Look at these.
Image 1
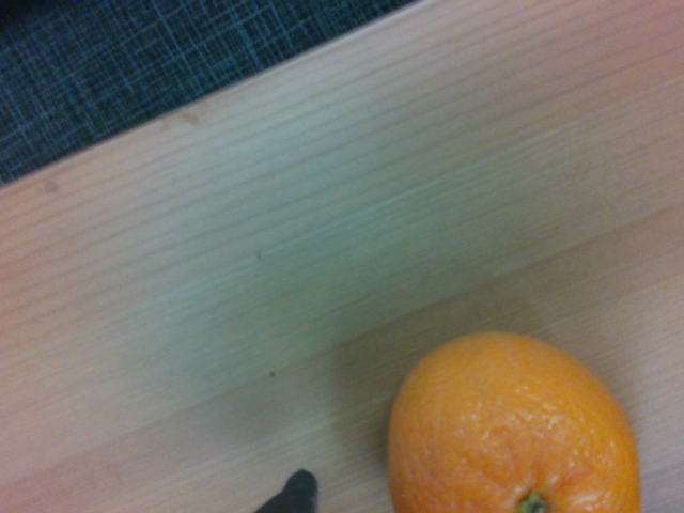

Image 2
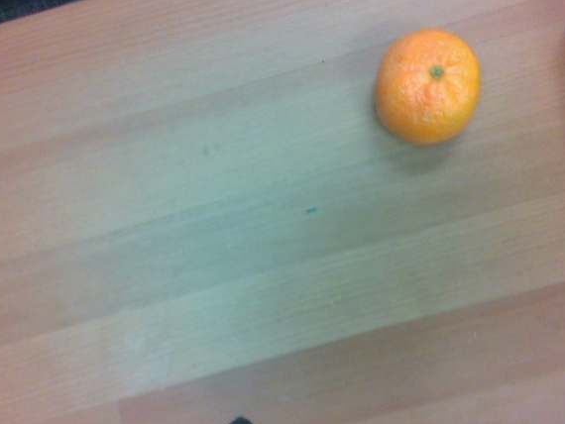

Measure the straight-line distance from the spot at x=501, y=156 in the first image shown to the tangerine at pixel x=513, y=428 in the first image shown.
6.5 cm.
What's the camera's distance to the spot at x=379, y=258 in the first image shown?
15.1 cm.
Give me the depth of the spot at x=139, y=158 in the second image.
33.3 cm.
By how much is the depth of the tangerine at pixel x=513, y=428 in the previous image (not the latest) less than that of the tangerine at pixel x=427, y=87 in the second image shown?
17.8 cm.
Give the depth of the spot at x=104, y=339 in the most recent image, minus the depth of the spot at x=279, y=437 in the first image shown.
17.1 cm.
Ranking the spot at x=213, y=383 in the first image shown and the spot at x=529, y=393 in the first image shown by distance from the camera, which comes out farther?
The spot at x=213, y=383 in the first image shown.
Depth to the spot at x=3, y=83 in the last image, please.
33.6 cm.
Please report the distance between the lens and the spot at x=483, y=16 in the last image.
33.2 cm.
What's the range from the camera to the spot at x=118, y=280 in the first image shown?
15.2 cm.
